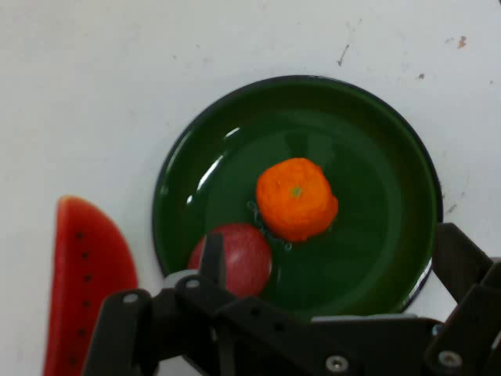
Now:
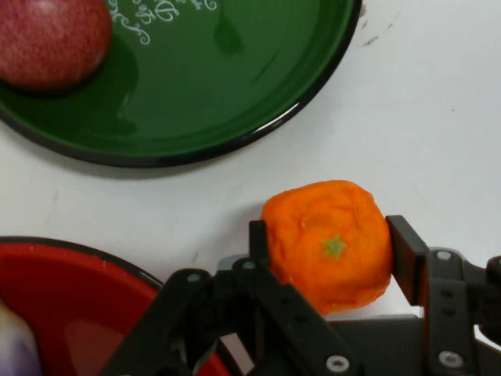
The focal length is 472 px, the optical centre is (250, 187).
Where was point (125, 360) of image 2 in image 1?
on the gripper
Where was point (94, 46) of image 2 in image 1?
[266, 275]
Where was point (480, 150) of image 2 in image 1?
out of view
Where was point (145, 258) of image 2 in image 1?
out of view
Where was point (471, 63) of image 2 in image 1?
out of view
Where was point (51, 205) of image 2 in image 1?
out of view
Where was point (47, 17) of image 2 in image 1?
[240, 271]
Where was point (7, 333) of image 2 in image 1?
out of view
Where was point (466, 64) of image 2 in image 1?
out of view
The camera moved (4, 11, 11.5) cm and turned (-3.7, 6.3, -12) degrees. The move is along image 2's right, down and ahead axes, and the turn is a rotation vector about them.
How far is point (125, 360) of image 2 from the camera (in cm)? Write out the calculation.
Same point in image 1: it moves with the camera, so can't triangulate
Depth by eye ≈ 10.4 cm
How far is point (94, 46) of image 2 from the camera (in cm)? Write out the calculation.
Same point in image 1: (266, 275)
Lens distortion: small
Without the rotation = (266, 275) rotated by (3.7, -6.3, 12) degrees = (199, 240)
Disparity in y = 240 - 46 = 194 px
Pixels from centre = 240 - 187 = 53 px
Depth = (focal length * move down - pixels from centre * move ahead) / disparity = (472 * 11 - 53 * 11.5) / 194 = (5192 - 609.5) / 194 = 4582.5 / 194 = 23.6 cm
